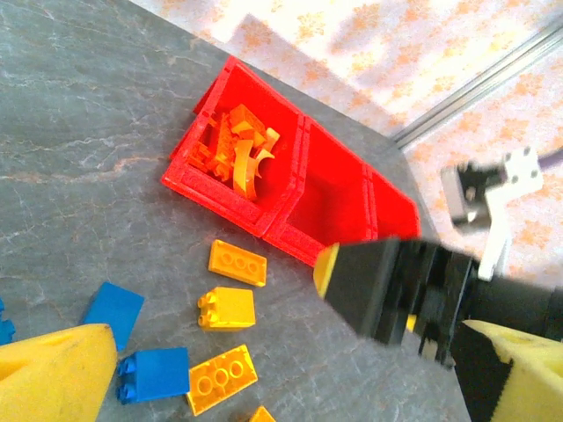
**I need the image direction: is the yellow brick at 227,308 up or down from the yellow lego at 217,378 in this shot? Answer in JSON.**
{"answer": "up"}

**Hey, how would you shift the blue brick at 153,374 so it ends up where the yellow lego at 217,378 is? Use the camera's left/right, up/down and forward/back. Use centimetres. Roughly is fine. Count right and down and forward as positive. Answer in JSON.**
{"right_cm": 4, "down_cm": 2, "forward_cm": 4}

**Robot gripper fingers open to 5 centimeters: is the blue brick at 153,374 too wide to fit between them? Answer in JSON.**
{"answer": false}

